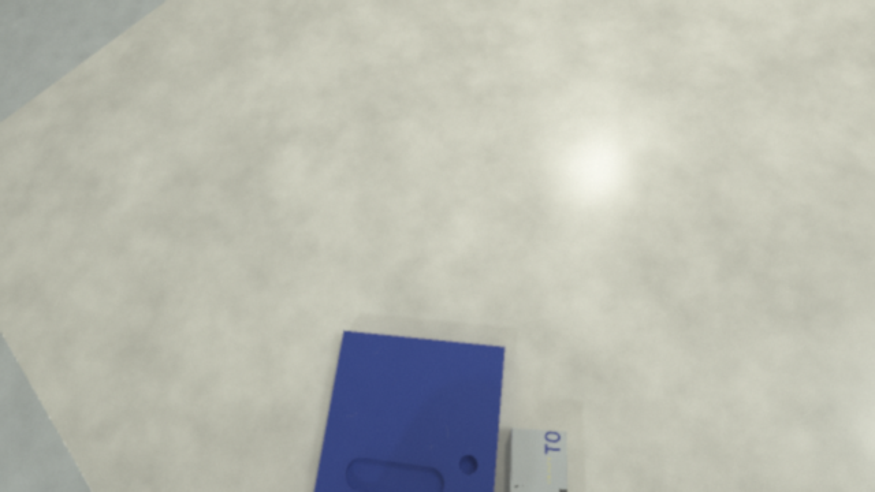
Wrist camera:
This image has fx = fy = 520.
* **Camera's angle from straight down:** 22 degrees
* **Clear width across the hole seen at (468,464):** 1.3 centimetres
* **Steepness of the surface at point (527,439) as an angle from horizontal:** 0 degrees
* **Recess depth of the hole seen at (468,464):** 0.5 centimetres
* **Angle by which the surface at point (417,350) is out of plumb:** 90 degrees
